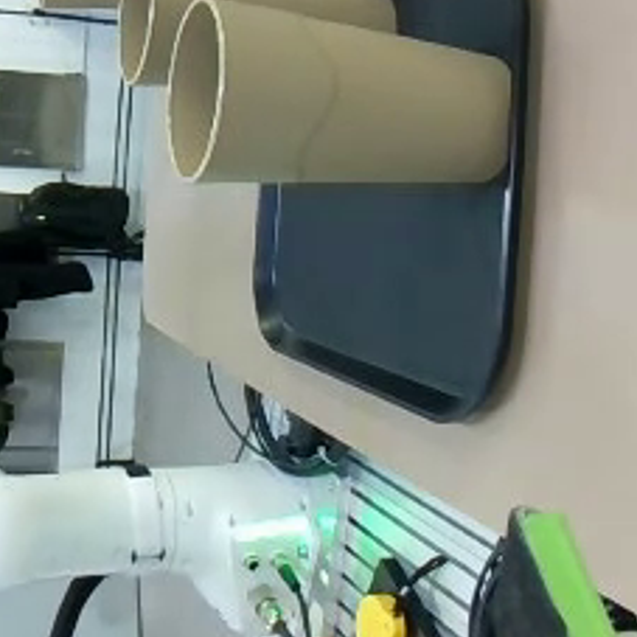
[request] From the camera's view, to reach the black tray at (383,279), which way must the cup at (284,96) travel horizontally?
[reply] right
[request] Measured from the black tray at (383,279), is the cup at (284,96) up or down in the camera frame?
[reply] up
[request] Is the width of the cup at (284,96) greater than 0.04 meters? (Y/N)
[reply] Y
